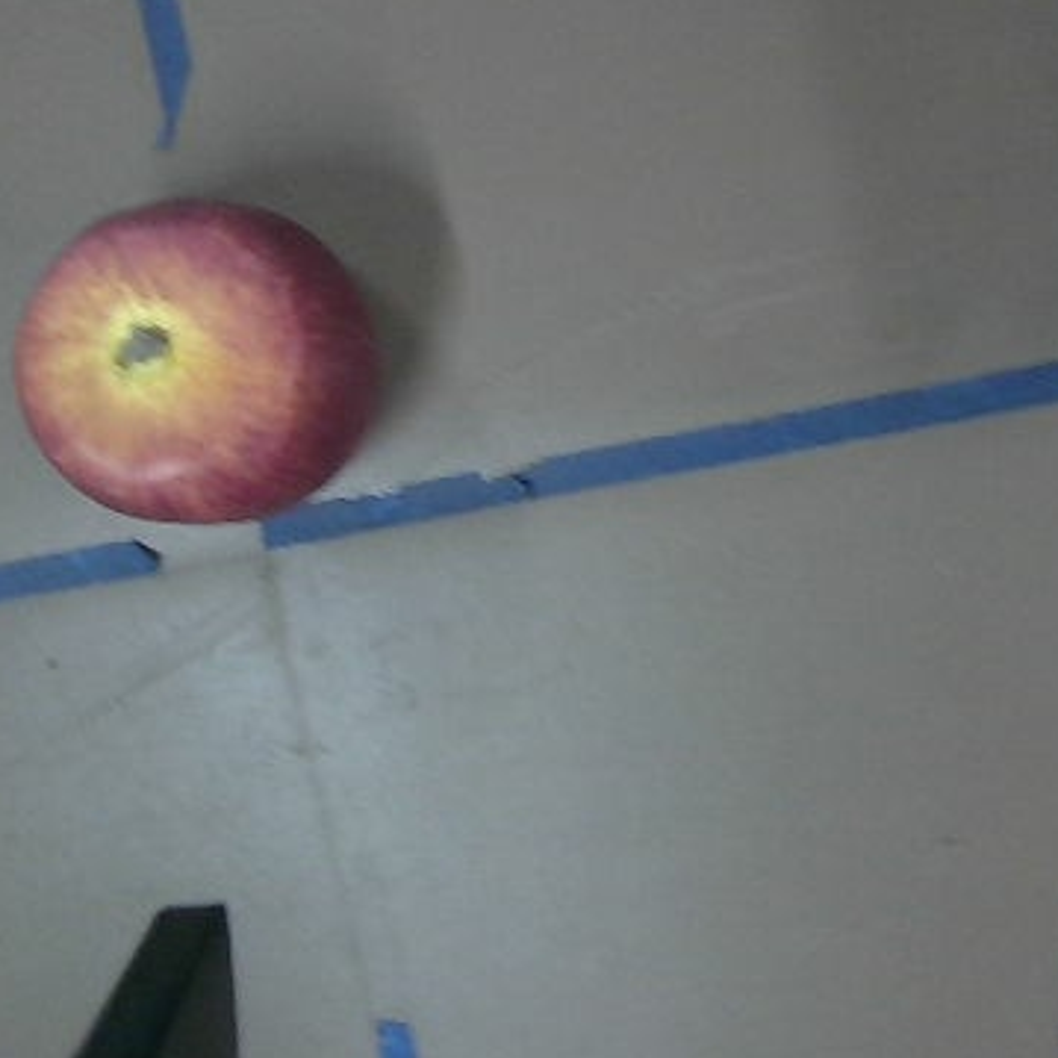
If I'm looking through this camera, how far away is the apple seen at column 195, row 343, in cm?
28.9 cm

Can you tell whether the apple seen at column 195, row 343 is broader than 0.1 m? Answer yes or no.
no

